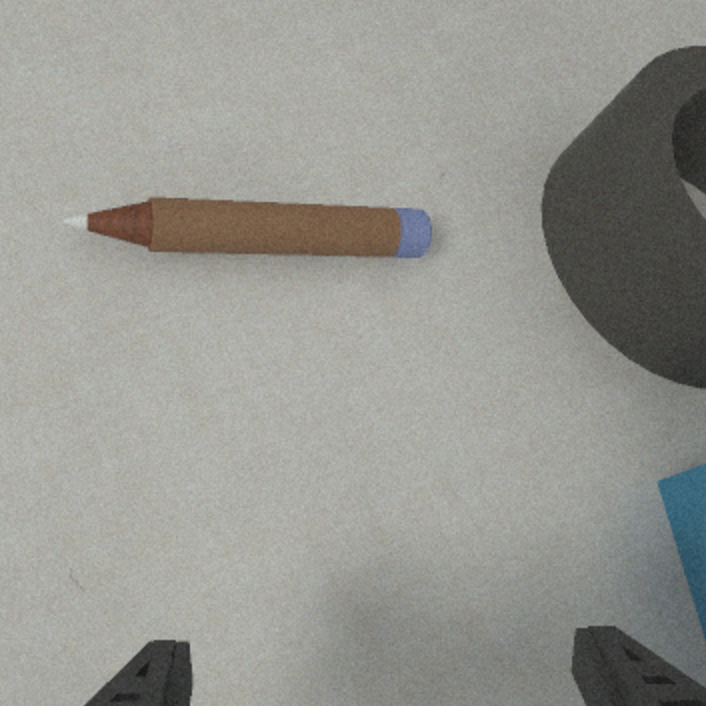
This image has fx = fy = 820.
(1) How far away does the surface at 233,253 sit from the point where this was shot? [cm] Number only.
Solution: 24.4
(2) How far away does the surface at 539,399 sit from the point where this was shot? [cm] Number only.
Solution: 26.9
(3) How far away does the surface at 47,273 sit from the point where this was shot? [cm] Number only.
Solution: 22.7
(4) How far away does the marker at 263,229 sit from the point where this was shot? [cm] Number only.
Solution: 24.0
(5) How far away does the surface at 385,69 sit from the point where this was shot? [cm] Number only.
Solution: 30.3
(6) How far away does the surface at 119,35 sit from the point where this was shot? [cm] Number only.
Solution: 26.7
